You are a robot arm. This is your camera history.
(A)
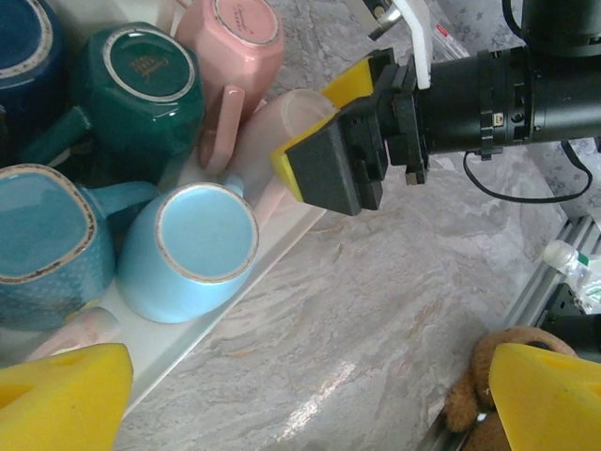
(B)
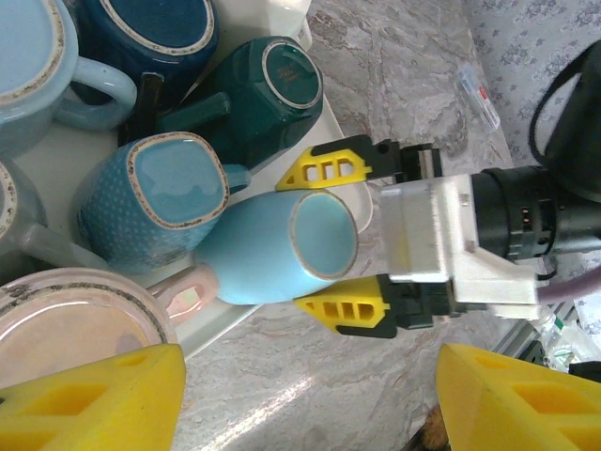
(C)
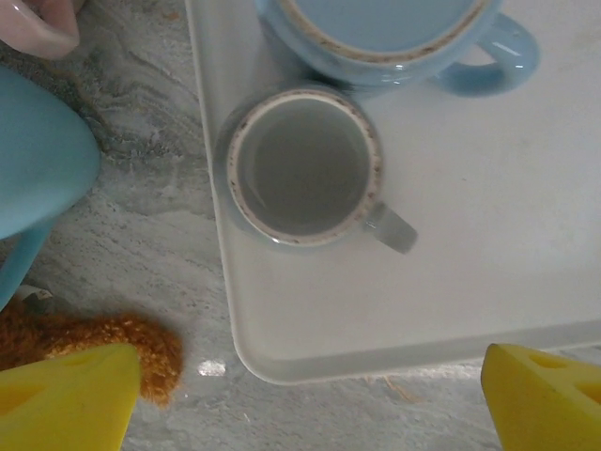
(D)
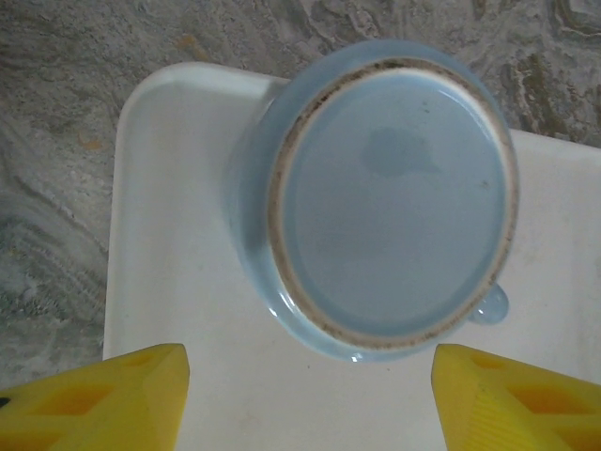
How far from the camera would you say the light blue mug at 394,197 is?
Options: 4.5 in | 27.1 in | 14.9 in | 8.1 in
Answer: 4.5 in
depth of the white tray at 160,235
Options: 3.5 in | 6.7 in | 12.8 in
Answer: 6.7 in
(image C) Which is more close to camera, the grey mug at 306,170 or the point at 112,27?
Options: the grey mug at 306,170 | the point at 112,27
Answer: the grey mug at 306,170
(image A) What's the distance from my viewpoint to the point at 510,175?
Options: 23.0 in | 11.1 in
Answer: 23.0 in
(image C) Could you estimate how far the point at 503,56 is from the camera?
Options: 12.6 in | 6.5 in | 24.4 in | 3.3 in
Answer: 6.5 in
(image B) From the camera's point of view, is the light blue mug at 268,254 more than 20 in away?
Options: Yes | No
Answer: No
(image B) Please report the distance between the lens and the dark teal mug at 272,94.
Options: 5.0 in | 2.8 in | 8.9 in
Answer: 8.9 in
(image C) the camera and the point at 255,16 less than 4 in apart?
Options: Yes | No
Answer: No
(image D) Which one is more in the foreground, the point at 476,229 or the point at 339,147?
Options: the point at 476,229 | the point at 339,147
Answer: the point at 339,147
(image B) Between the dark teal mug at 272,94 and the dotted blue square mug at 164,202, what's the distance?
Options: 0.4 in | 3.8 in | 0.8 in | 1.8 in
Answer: 3.8 in
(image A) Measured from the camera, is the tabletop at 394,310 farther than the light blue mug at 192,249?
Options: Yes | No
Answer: Yes
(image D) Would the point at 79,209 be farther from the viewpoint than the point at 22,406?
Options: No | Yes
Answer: Yes
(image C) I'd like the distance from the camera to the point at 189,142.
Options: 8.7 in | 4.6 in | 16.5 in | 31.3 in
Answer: 8.7 in
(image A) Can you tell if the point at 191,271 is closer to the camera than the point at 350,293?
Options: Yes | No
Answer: Yes
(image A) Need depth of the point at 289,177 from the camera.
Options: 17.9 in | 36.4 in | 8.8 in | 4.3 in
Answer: 8.8 in
